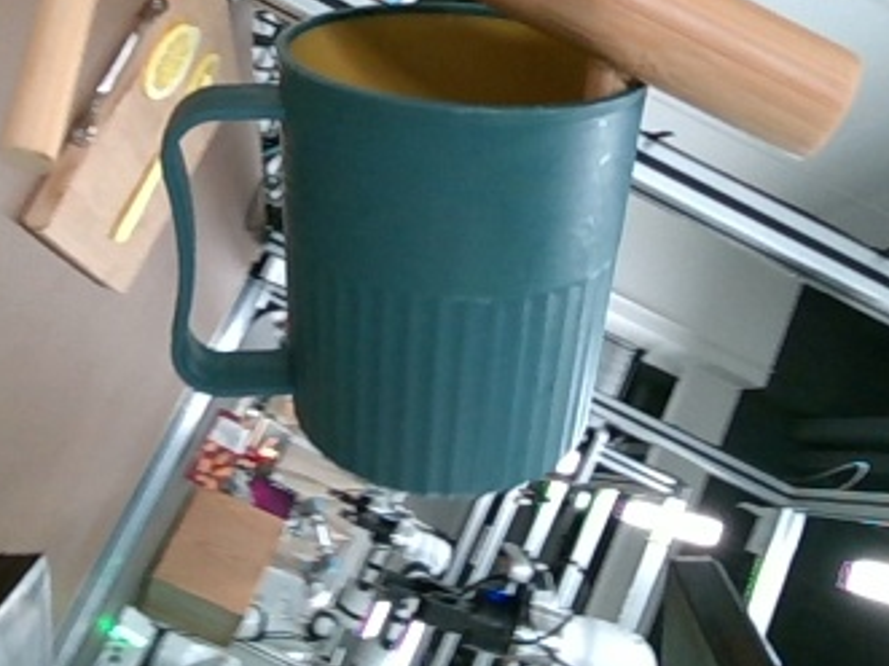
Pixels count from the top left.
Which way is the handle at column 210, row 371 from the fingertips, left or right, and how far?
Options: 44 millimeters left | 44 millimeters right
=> 44 millimeters left
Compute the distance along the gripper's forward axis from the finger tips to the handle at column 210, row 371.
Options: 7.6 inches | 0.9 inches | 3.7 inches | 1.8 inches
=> 3.7 inches
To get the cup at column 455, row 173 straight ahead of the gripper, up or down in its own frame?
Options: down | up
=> up
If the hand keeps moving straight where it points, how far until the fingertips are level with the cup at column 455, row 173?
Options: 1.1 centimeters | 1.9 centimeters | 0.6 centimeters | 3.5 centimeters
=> 3.5 centimeters
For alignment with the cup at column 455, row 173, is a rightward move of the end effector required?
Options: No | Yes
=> Yes
